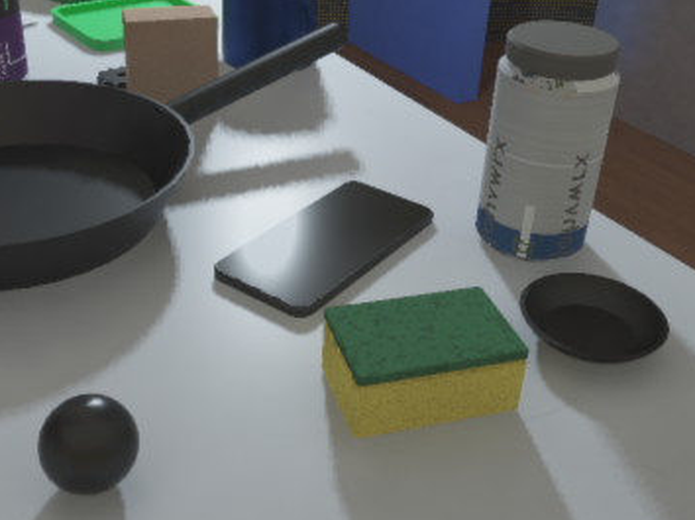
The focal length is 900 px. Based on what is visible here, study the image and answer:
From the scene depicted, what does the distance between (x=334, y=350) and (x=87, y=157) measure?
304mm

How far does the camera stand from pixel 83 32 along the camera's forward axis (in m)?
0.86

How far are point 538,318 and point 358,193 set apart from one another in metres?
0.17

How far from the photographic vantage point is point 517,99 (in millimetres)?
522

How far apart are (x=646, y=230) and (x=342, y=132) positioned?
5.444ft

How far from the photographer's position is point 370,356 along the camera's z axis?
426 millimetres

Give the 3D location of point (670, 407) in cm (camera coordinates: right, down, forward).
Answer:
(16.4, 7.4, 46.7)

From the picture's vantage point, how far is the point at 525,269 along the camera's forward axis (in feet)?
1.86

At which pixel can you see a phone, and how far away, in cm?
[322,248], 56.1 cm

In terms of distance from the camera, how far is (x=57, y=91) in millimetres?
670

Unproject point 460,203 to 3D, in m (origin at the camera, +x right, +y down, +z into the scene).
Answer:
(0.079, -0.040, 0.636)

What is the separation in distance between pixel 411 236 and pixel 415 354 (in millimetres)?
169

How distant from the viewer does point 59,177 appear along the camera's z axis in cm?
62.8

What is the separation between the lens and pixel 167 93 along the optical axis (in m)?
0.73

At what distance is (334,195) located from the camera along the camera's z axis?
0.62 m
